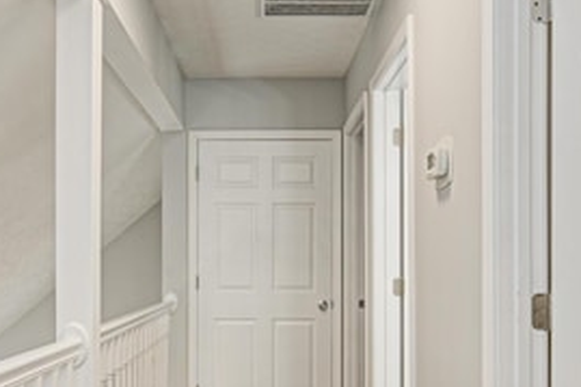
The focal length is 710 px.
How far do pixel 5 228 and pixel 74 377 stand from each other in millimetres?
1332

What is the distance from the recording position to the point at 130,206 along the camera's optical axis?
16.6 ft

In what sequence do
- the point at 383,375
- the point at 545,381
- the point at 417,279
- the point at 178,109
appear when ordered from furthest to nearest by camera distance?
1. the point at 178,109
2. the point at 383,375
3. the point at 417,279
4. the point at 545,381

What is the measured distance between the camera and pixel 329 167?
4.65 metres

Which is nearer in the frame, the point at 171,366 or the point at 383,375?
the point at 383,375

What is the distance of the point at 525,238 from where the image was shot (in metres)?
1.63

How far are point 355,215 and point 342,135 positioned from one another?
20.8 inches

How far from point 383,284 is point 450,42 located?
5.34 ft

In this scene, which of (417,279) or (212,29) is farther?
(212,29)

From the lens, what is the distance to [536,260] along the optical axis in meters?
1.62

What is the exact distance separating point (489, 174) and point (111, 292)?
4214mm

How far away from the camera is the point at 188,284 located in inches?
178

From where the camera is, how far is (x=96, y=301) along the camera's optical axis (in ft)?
7.33

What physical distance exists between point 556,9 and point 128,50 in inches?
73.1

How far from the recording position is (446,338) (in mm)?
2101

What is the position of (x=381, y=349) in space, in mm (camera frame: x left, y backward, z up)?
(-446, -3455, -770)

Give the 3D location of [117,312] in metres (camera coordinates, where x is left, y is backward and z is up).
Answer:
(1.33, -5.42, -0.92)

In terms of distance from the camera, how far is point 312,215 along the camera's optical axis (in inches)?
182

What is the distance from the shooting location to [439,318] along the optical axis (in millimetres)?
2186

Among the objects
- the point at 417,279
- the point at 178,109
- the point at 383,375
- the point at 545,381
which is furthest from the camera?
the point at 178,109

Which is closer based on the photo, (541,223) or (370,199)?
(541,223)

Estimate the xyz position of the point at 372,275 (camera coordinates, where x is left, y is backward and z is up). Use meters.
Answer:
(-0.41, -3.55, -0.42)

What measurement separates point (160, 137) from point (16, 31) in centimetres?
239
